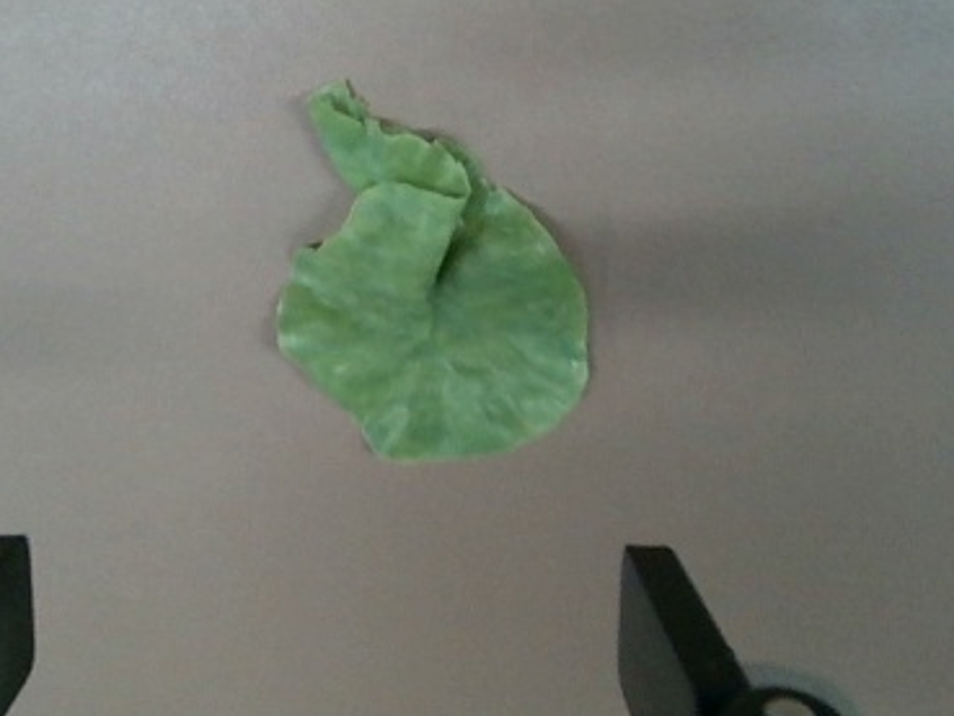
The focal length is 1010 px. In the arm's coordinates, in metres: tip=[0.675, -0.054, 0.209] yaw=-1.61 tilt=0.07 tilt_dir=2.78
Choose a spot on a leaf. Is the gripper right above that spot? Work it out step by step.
Leaf: pixel (438, 314)
Going straight down, the gripper lands at: (375, 299)
Offset right in the image: about 0.023 m
Offset up in the image: about -0.007 m
Image right, in the arm's axes = (cos(yaw), sin(yaw)) = (cos(-1.61), sin(-1.61)) = (-0.039, -0.999)
Image up, in the arm's axes = (-sin(yaw), cos(yaw)) = (0.999, -0.039)
Move = offset right * image right + offset up * image up = 0.023 * (-0.039, -0.999) + (-0.007) * (0.999, -0.039) = (-0.008, -0.023) m
New position = tip + move = (0.675, -0.054) + (-0.008, -0.023) = (0.667, -0.077) m
Distance to move = sqrt((-0.008)^2 + (-0.023)^2) = 0.024 m
Lined up (within 0.02 m)? 0.024 >= 0.02, so no
